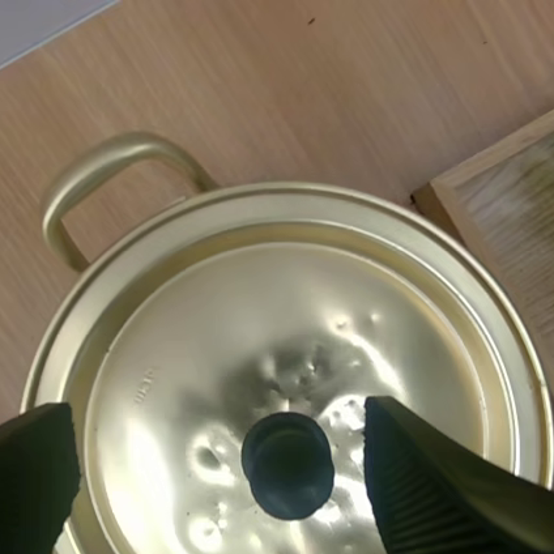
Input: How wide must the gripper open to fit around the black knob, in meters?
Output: 0.023
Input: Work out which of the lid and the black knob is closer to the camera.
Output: black knob
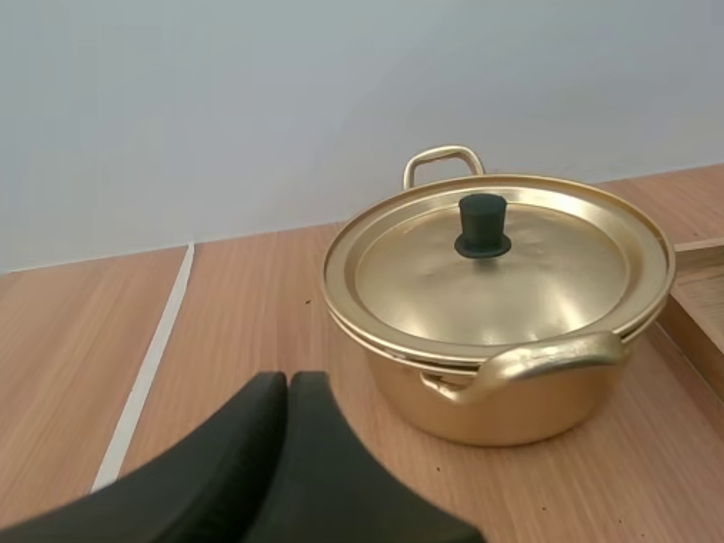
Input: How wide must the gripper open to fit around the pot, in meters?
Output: 0.166
